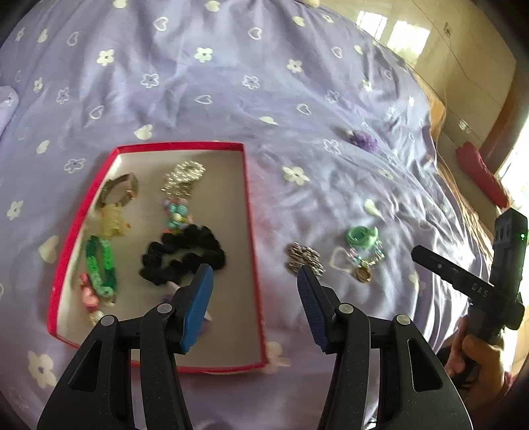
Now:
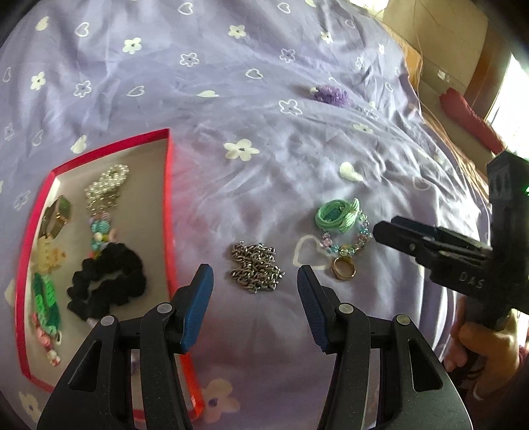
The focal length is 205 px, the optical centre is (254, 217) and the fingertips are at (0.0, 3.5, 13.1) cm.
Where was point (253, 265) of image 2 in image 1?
[304, 261]
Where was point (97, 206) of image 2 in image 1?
[173, 192]
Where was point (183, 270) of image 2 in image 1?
[254, 256]
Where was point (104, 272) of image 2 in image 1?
[181, 247]
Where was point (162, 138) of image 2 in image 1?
[237, 150]
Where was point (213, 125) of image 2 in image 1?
[274, 150]
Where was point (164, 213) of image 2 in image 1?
[248, 211]
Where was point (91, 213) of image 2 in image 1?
[166, 196]
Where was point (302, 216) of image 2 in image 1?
[337, 234]
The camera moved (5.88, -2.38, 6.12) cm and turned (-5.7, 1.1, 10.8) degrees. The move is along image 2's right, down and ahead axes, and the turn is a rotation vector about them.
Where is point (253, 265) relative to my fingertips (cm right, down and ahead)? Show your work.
Match in image 1: (304, 261)
Lens distortion: small
With the camera's turn undone = (304, 261) rotated by (5.7, -1.1, -10.8) degrees = (305, 230)
Disparity in x = 305 − 253 = 52 px
Pixels from centre = 305 − 254 = 51 px
Depth = (focal length × move right − pixels from centre × move ahead) ÷ disparity = (205 × 5.88 − 51 × 6.12) ÷ 52 = (1205.4 − 312.12) ÷ 52 = 893.28 ÷ 52 = 17.2 cm
Right of the camera = (x − centre x) × depth ÷ focal length = (253 − 254) × 17.2 ÷ 205 = -0.1 cm
Down from the camera = (y − centre y) × depth ÷ focal length = (265 − 217) × 17.2 ÷ 205 = 4.0 cm
Offset = (right, down, depth) − fingertips = (-0.1, 4.0, 17.2) − (0.0, 3.5, 13.1) = (-0.1, 0.5, 4.1) cm
Is that point where the fingertips would close? no
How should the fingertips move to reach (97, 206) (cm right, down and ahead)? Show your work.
Match in image 1: (173, 192)
Lens distortion: too large to triangulate
Estimated depth ≈ 17.4 cm
Right of the camera ≈ -17.1 cm
Down from the camera ≈ -1.2 cm
Offset = (right, down, depth) − fingertips = (-17.1, -1.2, 17.4) − (0.0, 3.5, 13.1) = (-17.1, -4.7, 4.3) cm
Is that point where the fingertips would close? no
